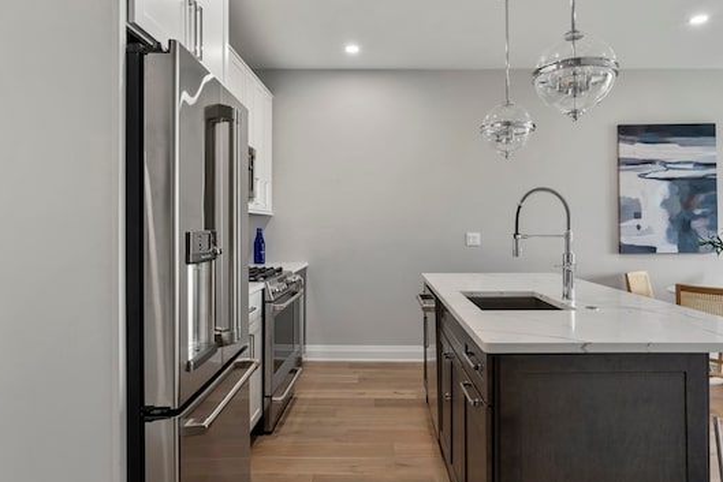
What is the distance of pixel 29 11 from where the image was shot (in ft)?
3.43

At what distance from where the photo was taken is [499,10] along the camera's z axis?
10.5 ft

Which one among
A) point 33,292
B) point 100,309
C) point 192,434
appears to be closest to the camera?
point 33,292

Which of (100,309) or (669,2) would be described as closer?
(100,309)

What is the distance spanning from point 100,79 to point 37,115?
256 mm

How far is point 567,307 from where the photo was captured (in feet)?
6.74

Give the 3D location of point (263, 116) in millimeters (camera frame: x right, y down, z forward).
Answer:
(-822, -1042, 4108)

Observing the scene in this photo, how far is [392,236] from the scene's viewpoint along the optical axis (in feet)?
14.8

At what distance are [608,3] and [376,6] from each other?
1.49 m

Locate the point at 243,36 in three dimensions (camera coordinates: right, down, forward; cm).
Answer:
(-88, -155, 368)

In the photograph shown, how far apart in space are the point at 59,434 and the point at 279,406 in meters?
1.97

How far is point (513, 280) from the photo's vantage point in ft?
10.1

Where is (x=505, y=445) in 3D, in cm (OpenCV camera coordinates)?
(41, 58, 141)

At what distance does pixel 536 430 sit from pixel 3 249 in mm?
1385

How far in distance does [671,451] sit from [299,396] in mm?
2613

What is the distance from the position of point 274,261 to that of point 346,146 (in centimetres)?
124

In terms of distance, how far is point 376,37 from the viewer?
368cm

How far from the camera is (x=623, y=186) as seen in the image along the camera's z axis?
4389mm

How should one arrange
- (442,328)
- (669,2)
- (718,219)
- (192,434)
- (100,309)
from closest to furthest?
(100,309) → (192,434) → (442,328) → (669,2) → (718,219)

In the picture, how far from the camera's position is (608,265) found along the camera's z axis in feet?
14.7

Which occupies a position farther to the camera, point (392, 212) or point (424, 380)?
point (392, 212)

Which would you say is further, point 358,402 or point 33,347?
point 358,402

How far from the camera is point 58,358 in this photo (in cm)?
116
